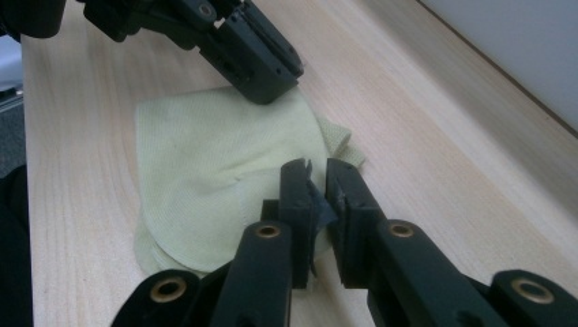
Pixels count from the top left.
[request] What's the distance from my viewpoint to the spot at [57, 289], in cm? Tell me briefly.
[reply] It's roughly 12.1 centimetres from the lens.
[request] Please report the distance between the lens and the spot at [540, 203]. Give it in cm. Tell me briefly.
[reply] Roughly 12.2 centimetres from the viewpoint.
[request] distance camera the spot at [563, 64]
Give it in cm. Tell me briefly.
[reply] Roughly 12.2 centimetres from the viewpoint.
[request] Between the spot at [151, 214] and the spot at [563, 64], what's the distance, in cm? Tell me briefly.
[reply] Roughly 17.6 centimetres in a straight line.
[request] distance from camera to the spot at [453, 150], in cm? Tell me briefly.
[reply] 13.7 centimetres, roughly.
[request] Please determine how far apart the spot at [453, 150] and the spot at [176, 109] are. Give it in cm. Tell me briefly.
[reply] The distance is about 13.2 centimetres.
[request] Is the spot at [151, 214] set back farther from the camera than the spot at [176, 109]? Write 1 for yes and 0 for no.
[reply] 0
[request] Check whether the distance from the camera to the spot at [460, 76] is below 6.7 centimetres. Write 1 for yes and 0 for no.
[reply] 0
